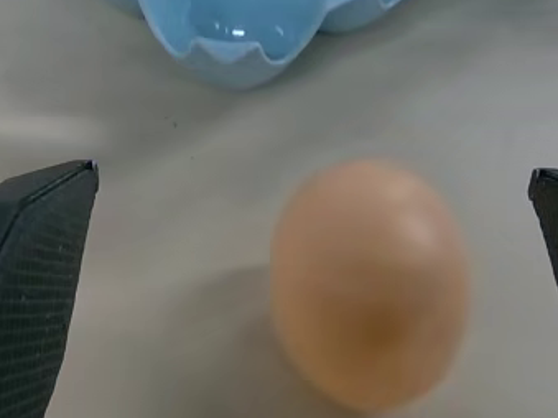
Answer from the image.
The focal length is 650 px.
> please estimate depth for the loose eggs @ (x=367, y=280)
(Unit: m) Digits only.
0.113
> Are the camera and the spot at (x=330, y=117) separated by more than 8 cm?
Yes
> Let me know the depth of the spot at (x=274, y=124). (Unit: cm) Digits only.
18.6
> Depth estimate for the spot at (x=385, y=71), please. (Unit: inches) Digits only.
8.2
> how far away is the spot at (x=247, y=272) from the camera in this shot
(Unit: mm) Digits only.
149
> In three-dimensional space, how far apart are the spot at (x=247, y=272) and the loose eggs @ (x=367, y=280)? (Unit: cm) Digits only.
4.2
